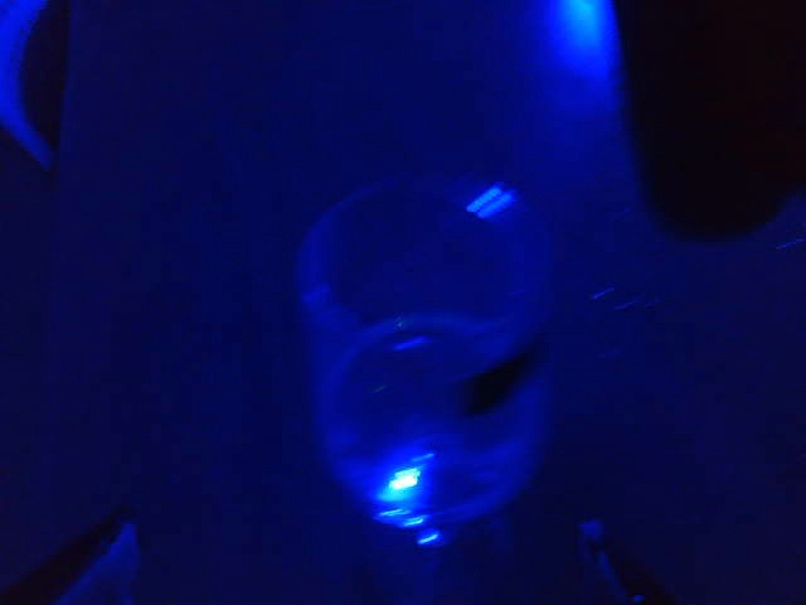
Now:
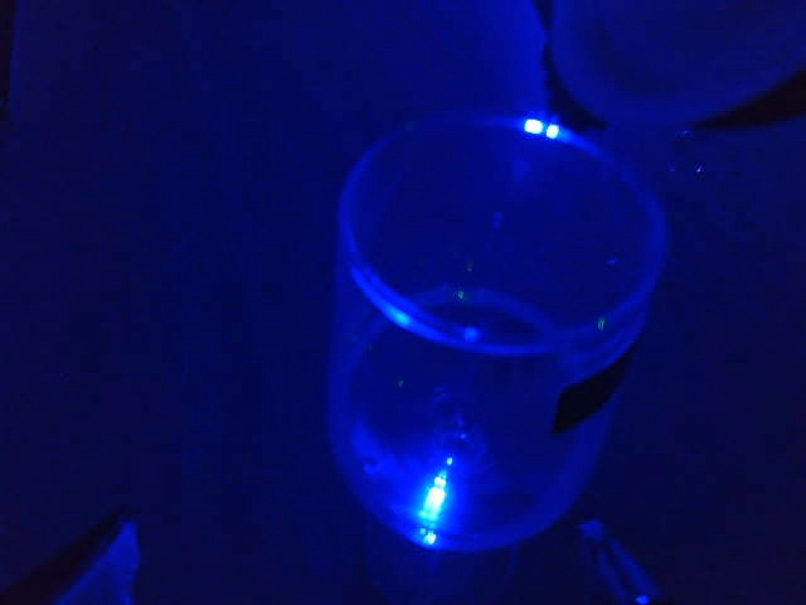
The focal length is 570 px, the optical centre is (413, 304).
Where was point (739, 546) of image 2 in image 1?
[712, 550]
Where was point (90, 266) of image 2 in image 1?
[131, 304]
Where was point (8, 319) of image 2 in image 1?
[59, 352]
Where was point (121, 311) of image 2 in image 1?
[157, 344]
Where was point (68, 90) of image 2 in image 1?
[113, 148]
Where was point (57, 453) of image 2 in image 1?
[100, 468]
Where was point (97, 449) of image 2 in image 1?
[135, 464]
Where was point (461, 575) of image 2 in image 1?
[453, 575]
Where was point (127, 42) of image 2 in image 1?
[165, 104]
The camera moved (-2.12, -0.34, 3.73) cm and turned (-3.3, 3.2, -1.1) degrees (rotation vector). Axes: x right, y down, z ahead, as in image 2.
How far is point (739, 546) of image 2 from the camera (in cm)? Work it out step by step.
Match in image 1: (712, 550)
Lens distortion: small
Without the rotation = (712, 550) rotated by (3.3, -3.2, 1.1) degrees = (662, 511)
Parallax in x = 662 - 739 = -77 px
Pixels from centre = 662 - 413 = 249 px
Depth = (focal length × move right - pixels from centre × move ahead) / parallax = (570 × (-2.12) - 249 × 3.73) / (-77) = (-1208.4 - 928.77) / (-77) = -2137.17 / (-77) = 27.8 cm
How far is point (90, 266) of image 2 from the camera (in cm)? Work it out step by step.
Match in image 1: (131, 304)
Lens distortion: small
Without the rotation = (131, 304) rotated by (3.3, -3.2, 1.1) degrees = (90, 265)
Parallax in y = 265 - 266 = -1 px, too small to triangulate
Depth ≈ 38.9 cm
